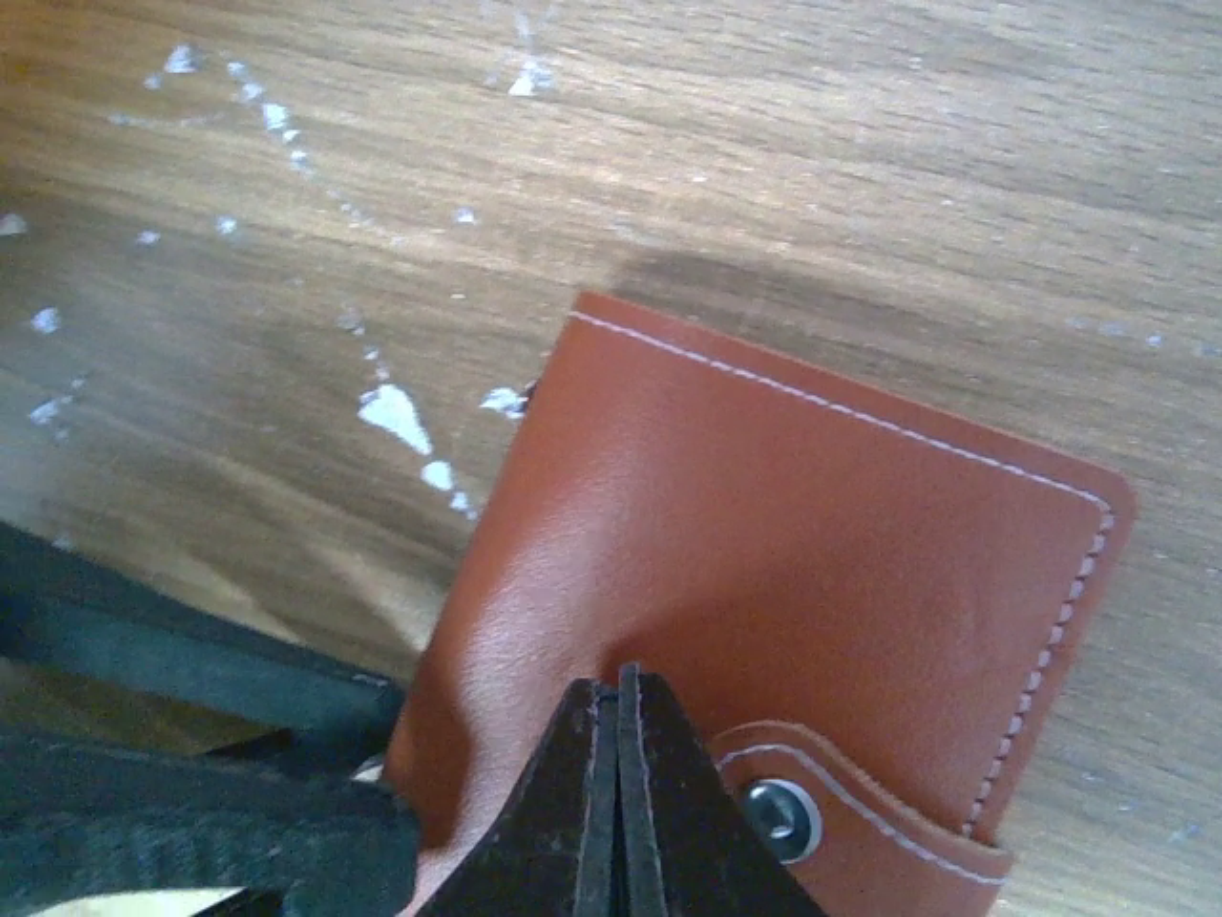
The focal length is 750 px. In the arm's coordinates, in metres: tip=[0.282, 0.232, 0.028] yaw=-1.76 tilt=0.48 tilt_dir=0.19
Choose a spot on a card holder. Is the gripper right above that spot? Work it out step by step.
Card holder: pixel (860, 574)
Going straight down, the gripper lands at: (640, 677)
Error right in the image ~ 0.030 m
Error up in the image ~ 0.018 m
Image right, in the arm's axes = (cos(yaw), sin(yaw)) = (cos(-1.76), sin(-1.76)) = (-0.188, -0.982)
Image up, in the arm's axes = (-sin(yaw), cos(yaw)) = (0.982, -0.188)
Move = error right * image right + error up * image up = 0.030 * (-0.188, -0.982) + 0.018 * (0.982, -0.188) = (0.012, -0.033) m
Goal = tip + move = (0.282, 0.232) + (0.012, -0.033) = (0.294, 0.199) m
Length of the move = sqrt(0.012**2 + (-0.033)**2) = 0.035 m
Lined up (within 0.02 m)? 0.035 >= 0.02, so no
